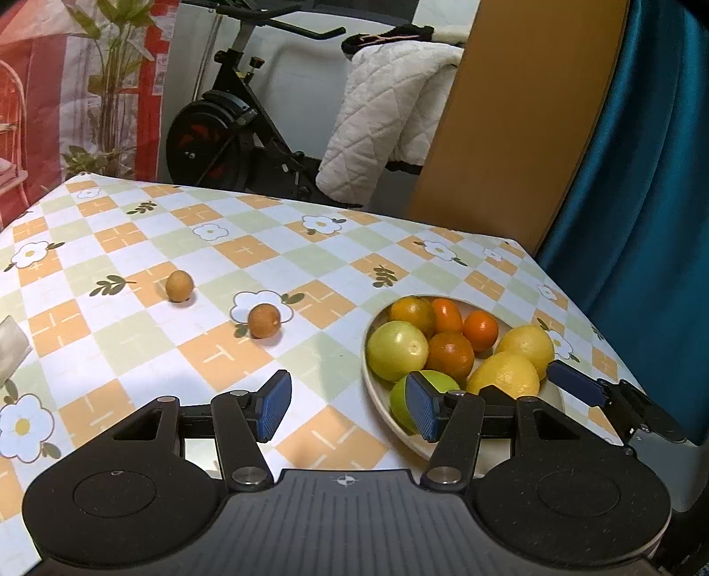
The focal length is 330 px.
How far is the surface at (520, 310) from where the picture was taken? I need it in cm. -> 41.0 cm.
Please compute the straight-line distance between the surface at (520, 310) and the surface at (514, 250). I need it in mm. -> Roughly 243 mm.
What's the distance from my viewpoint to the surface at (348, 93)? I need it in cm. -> It's about 78.0 cm away.
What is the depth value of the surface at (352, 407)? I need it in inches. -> Looks like 9.2 in.
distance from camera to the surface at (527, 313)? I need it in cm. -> Maybe 40.8 cm.
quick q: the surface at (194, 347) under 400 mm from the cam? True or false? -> True
